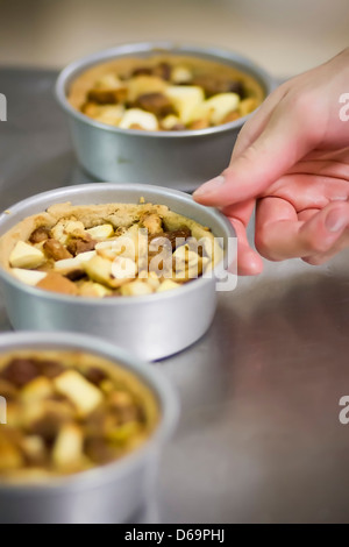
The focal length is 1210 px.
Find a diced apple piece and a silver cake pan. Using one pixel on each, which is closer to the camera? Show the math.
Diced apple piece: pixel (79, 391), depth ≈ 46.1 cm
Silver cake pan: pixel (154, 147), depth ≈ 63.4 cm
Comparison: 46.1 < 63.4
Answer: diced apple piece
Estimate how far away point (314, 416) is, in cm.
51.6
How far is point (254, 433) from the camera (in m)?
0.51
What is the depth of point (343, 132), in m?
0.61
